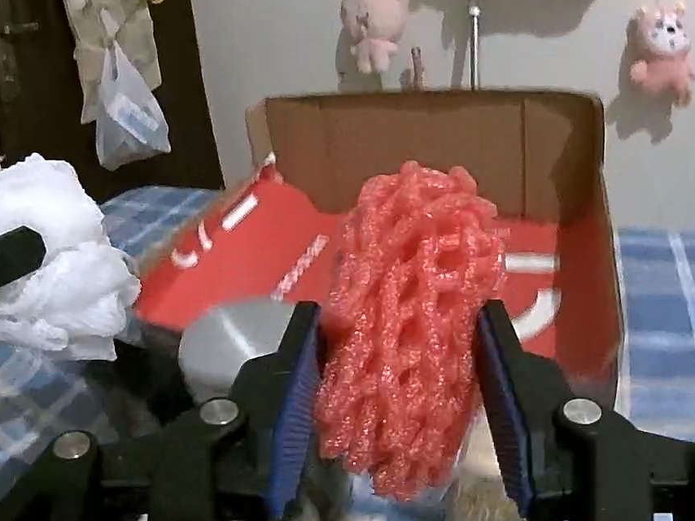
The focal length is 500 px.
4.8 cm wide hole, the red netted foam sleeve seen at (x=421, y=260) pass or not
Yes

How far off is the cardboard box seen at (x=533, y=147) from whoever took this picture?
47.7 cm

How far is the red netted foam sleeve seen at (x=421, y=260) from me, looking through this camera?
11.4 cm

